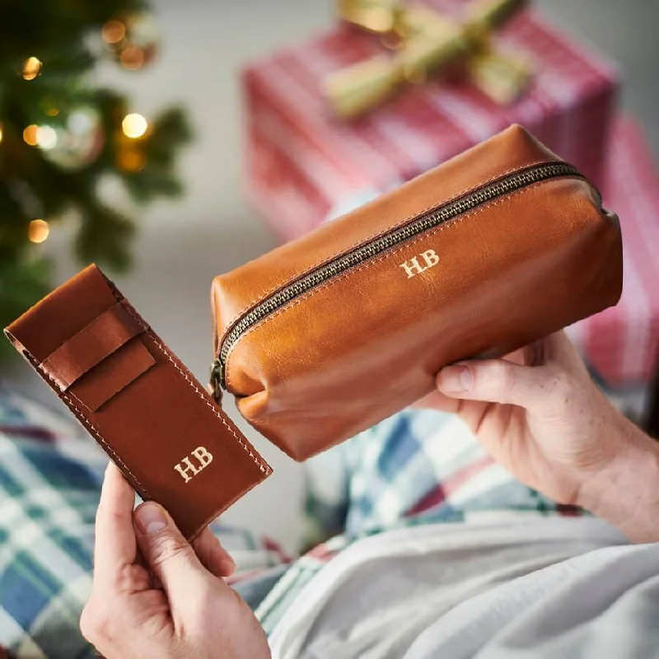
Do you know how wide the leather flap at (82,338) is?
58 mm
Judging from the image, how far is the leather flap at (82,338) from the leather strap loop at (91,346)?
6 mm
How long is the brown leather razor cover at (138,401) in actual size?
148 mm
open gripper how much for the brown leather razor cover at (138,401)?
60 mm
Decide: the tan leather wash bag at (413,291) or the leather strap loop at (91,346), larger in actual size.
The tan leather wash bag
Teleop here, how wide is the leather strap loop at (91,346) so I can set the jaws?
19 mm
